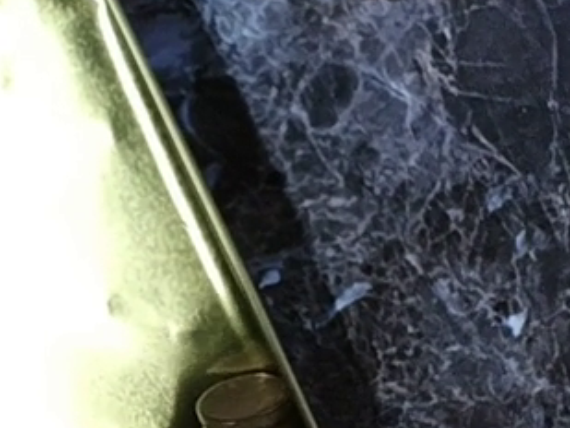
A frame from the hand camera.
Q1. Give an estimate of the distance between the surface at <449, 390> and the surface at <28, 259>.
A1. 7.8 cm.

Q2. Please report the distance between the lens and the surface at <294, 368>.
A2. 10.8 cm.

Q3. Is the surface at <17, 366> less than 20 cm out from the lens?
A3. Yes.

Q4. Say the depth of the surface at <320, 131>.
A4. 10.2 cm.

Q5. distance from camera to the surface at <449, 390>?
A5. 10.9 cm.

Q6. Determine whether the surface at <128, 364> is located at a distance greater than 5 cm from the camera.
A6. Yes.

